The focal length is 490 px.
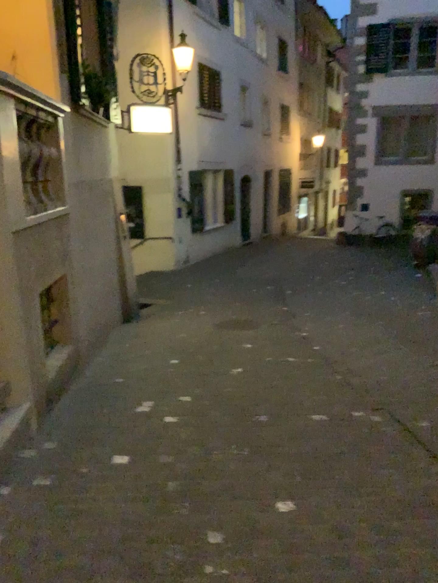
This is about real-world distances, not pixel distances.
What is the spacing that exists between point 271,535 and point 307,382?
223 cm

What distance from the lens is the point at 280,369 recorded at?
4.73 m

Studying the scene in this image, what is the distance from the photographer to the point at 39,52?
412 cm

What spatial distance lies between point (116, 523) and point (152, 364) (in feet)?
8.40

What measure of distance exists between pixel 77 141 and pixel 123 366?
2.27 meters

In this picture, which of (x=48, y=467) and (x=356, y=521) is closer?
(x=356, y=521)

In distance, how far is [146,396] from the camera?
3986 mm

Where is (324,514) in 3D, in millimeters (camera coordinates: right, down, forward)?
(516, 1121, 2375)

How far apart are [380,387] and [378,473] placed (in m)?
1.58

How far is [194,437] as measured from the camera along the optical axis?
323cm

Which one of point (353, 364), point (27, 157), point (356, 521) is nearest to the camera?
point (356, 521)

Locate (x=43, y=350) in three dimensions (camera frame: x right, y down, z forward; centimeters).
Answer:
(-143, 54, 398)

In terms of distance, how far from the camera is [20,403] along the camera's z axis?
3.04 metres

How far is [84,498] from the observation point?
8.16ft

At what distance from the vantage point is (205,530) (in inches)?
88.3

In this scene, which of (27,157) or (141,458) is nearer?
(141,458)

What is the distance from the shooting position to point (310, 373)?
4.61 m

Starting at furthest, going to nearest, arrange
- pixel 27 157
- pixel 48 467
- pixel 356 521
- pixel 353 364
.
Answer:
pixel 353 364, pixel 27 157, pixel 48 467, pixel 356 521

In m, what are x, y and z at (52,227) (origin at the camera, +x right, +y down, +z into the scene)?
(-1.31, -0.46, 3.86)

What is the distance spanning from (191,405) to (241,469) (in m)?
1.05

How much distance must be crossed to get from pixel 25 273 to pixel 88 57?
265cm

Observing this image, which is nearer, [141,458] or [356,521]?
[356,521]

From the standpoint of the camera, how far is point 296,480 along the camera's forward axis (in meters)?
2.69
